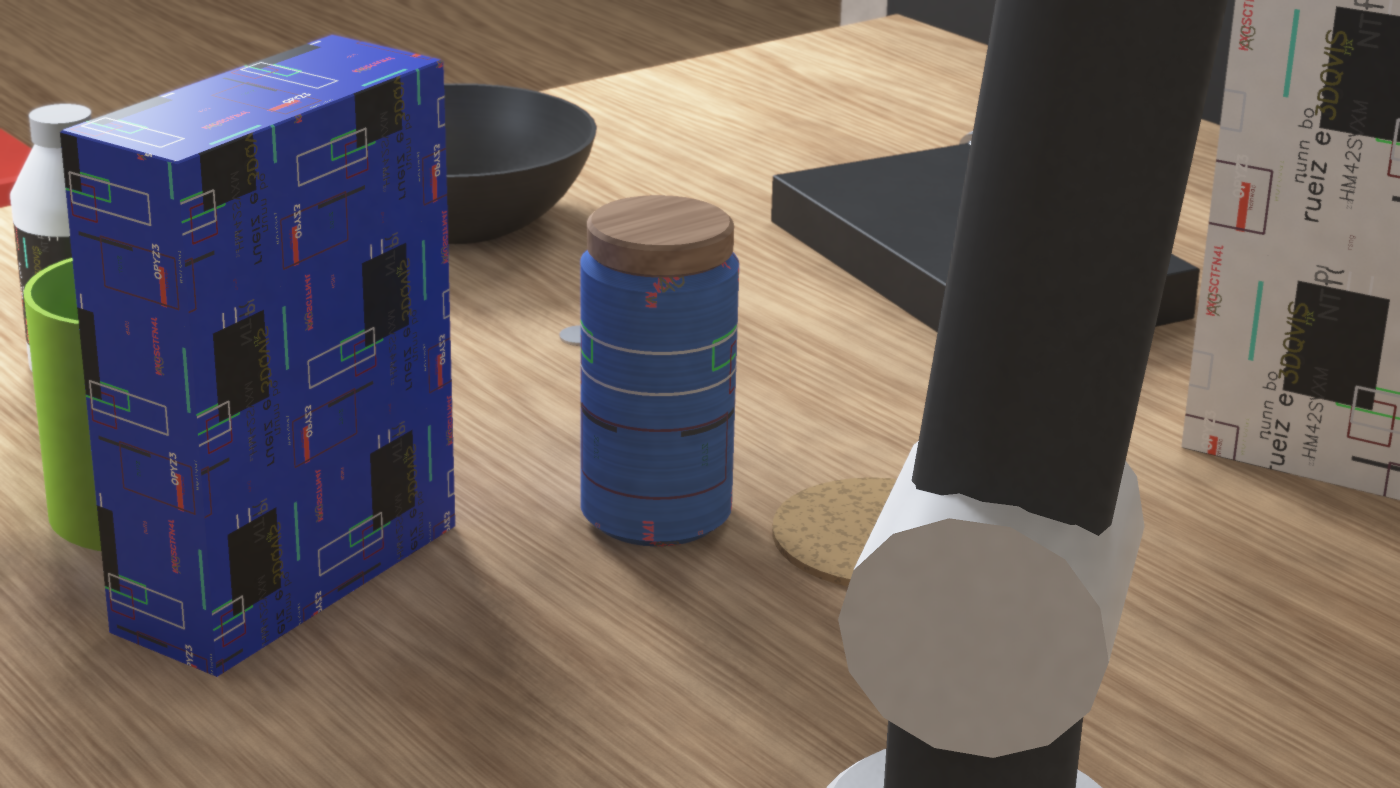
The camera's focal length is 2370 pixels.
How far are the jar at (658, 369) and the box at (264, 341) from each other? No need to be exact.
180 millimetres or so.

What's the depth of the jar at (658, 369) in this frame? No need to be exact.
I'd say 1028 millimetres.

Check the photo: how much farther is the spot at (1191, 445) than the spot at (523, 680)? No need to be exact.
Looks like 203 millimetres.

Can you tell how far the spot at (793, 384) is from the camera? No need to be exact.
Depth: 1233 millimetres.

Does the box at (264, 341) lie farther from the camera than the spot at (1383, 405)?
nope

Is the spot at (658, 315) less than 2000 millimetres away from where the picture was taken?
yep

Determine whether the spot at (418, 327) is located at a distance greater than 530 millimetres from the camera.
yep

